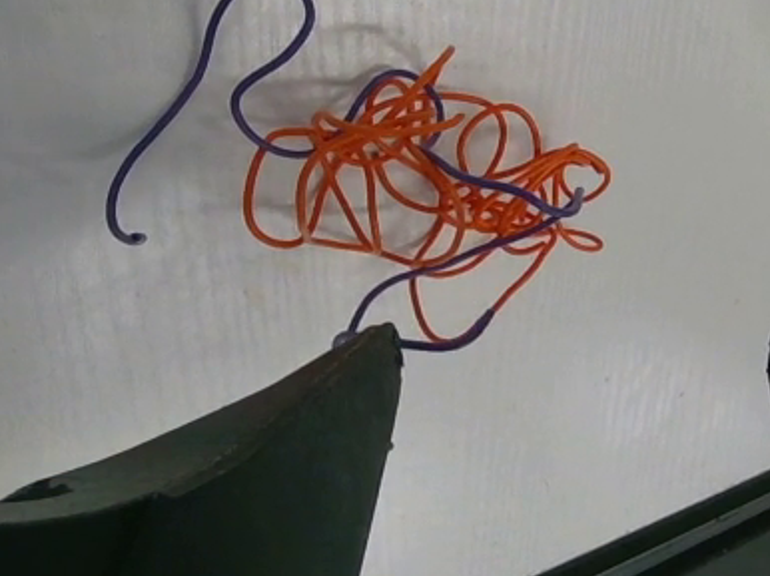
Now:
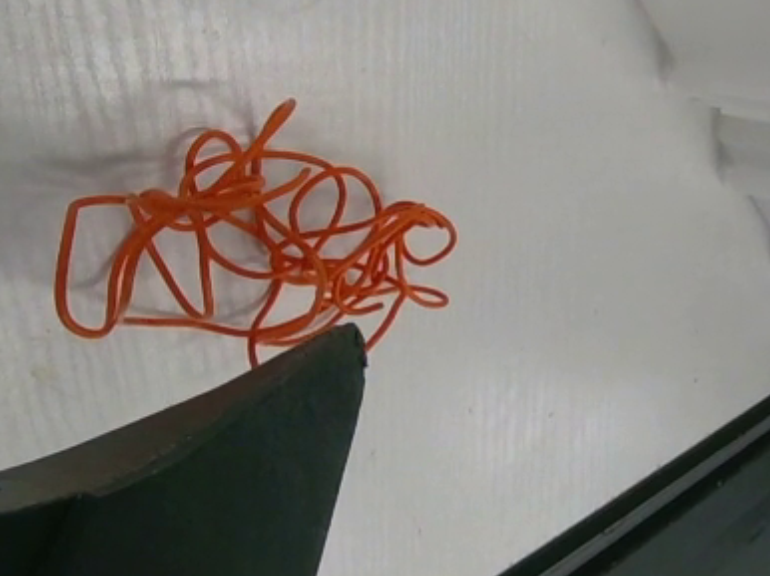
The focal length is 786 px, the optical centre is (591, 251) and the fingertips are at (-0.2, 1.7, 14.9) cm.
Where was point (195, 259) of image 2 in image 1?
[367, 194]
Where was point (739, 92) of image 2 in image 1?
out of view
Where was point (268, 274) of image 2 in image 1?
[434, 208]
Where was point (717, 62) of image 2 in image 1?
out of view
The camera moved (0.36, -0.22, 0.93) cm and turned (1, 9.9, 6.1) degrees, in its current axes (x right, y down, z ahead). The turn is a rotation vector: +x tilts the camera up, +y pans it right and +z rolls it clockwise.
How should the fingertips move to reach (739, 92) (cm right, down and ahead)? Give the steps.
Match in image 1: out of view, so can't triangulate
Depth by eye ≈ 29.4 cm
Right of the camera = (x − centre x) × depth / focal length = (739 − 591) × 29.4 / 786 = 5.5 cm
Down from the camera = (y − centre y) × depth / focal length = (92 − 251) × 29.4 / 786 = -5.9 cm
From the fingertips = (right, down, depth) − fingertips = (5.5, -5.9, 29.4) − (-0.2, 1.7, 14.9) = (5.7, -7.6, 14.5) cm
Between the fingers? no
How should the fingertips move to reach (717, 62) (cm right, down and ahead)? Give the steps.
Match in image 1: out of view, so can't triangulate
Depth by eye ≈ 29.0 cm
Right of the camera = (x − centre x) × depth / focal length = (717 − 591) × 29.0 / 786 = 4.6 cm
Down from the camera = (y − centre y) × depth / focal length = (62 − 251) × 29.0 / 786 = -7.0 cm
From the fingertips = (right, down, depth) − fingertips = (4.6, -7.0, 29.0) − (-0.2, 1.7, 14.9) = (4.8, -8.7, 14.1) cm
Between the fingers? no
